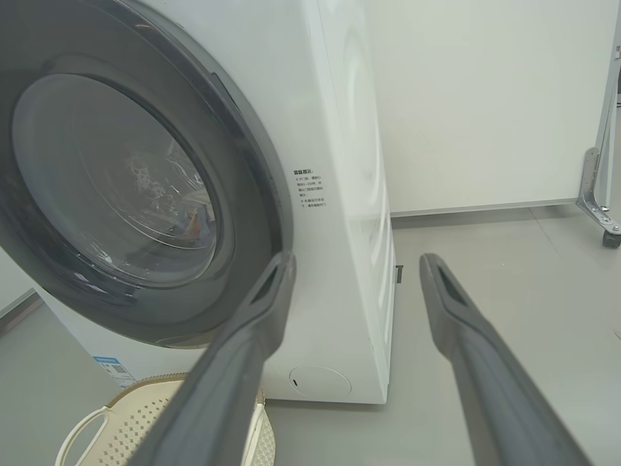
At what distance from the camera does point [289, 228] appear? About 34.9 cm.
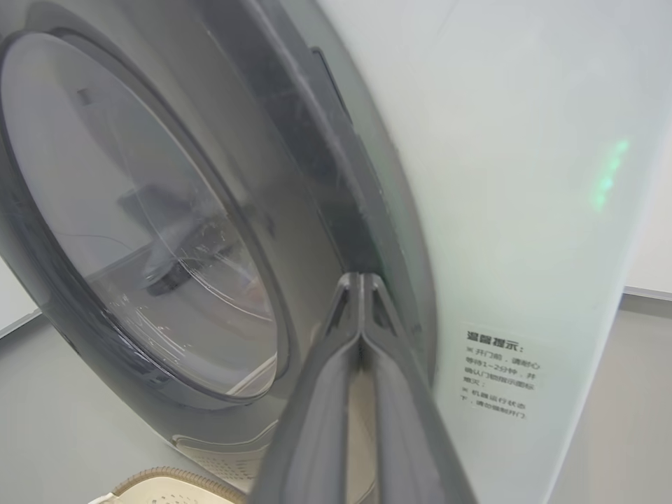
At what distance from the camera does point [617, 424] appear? About 48.6 cm.
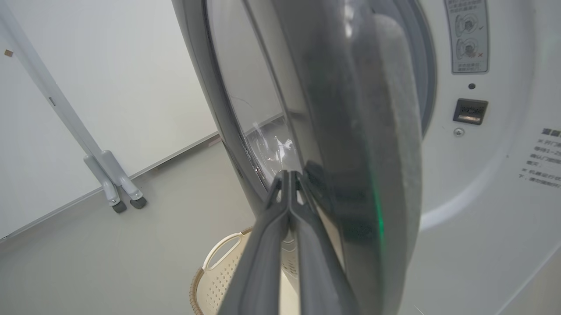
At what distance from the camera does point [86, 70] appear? About 77.6 cm.
